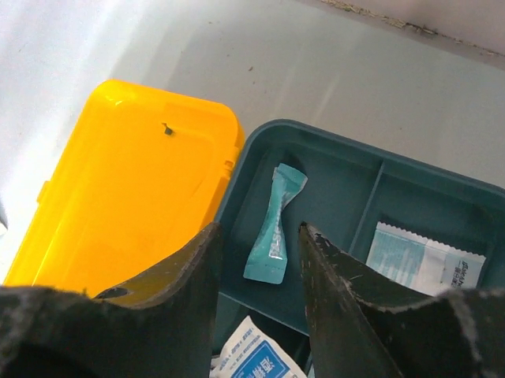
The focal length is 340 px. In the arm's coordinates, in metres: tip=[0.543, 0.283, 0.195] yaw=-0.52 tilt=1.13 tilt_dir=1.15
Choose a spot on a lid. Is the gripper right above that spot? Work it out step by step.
Lid: at (129, 200)
Where the gripper would land: (280, 240)
Error right in the image ≈ -0.125 m
Error up in the image ≈ 0.037 m
Image right, in the arm's axes = (cos(yaw), sin(yaw)) = (cos(-0.52), sin(-0.52)) = (0.868, -0.497)
Image up, in the arm's axes = (-sin(yaw), cos(yaw)) = (0.497, 0.868)
Move = error right × image right + error up × image up = -0.125 × (0.868, -0.497) + 0.037 × (0.497, 0.868) = (-0.090, 0.094) m
New position = tip + move = (0.543, 0.283) + (-0.090, 0.094) = (0.453, 0.377) m
Distance to move = √((-0.090)² + 0.094²) = 0.130 m
Lined up (within 0.02 m)? 0.130 ≥ 0.02, so no
